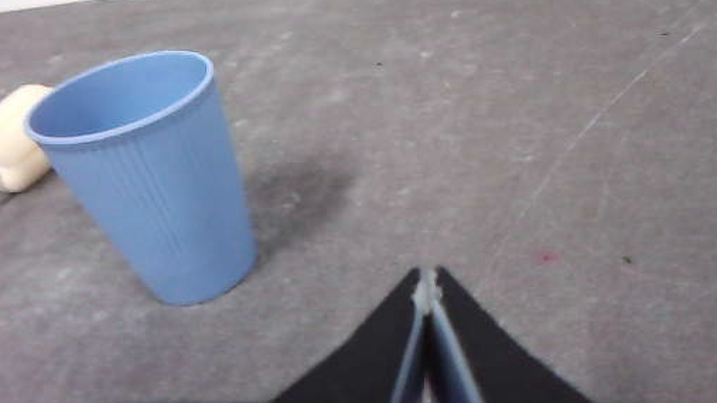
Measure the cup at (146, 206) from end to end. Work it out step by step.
Physical span ≈ 12.0 cm
Edges: (111, 63), (170, 303)
Span in pixels = √((170 - 111)² + (303 - 63)²) = 247 px
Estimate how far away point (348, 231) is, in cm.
34.5
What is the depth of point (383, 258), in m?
0.321
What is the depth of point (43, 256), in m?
0.372
